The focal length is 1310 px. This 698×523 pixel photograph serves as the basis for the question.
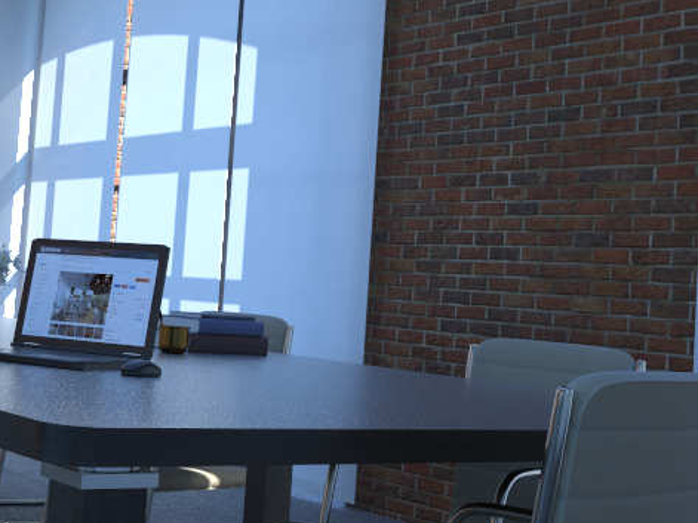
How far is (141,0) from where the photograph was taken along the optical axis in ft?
27.1

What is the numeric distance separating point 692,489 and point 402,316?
4244 mm

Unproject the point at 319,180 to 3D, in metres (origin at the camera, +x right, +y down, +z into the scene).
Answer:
(-0.15, -0.42, 6.74)

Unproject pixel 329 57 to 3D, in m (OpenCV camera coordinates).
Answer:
(-0.10, -1.05, 6.75)

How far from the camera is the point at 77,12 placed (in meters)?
8.93

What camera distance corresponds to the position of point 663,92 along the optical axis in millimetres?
5267

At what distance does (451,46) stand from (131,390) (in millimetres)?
4178

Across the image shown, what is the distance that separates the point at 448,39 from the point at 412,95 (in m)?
0.33

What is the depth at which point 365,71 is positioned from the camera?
21.4ft

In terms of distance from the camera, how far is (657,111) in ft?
17.3

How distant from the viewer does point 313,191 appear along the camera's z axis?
6773 mm

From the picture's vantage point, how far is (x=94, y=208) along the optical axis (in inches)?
336

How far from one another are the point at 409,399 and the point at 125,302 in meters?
0.74

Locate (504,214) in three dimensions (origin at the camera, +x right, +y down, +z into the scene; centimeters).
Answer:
(67, -21, 586)

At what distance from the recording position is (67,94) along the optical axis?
896 cm

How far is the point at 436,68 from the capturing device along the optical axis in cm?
625

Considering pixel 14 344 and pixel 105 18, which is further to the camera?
pixel 105 18

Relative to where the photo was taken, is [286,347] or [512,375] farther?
[286,347]

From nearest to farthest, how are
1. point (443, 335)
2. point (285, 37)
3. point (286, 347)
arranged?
point (286, 347), point (443, 335), point (285, 37)

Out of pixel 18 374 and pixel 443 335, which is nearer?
pixel 18 374

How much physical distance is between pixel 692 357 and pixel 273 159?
2.73 metres

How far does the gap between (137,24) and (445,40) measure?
279cm

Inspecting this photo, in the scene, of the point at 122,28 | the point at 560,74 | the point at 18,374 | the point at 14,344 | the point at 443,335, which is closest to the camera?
the point at 18,374
